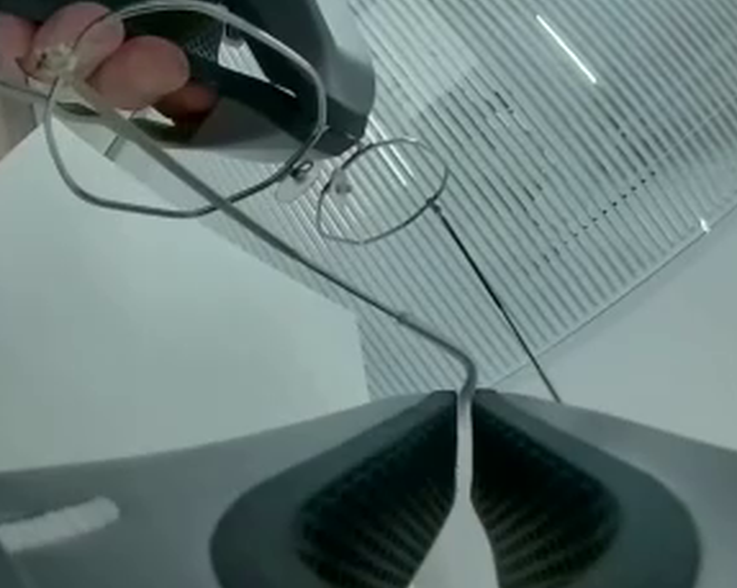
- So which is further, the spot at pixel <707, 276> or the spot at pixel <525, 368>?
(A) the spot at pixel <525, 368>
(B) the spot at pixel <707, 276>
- A
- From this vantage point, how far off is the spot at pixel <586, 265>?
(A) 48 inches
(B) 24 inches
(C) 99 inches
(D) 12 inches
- B
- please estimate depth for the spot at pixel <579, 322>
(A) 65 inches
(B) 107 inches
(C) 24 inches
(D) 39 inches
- C
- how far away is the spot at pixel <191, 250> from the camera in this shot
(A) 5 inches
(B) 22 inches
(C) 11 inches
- B
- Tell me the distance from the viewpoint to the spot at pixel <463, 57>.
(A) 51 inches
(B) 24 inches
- B
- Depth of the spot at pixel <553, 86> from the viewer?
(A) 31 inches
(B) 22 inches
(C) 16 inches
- B
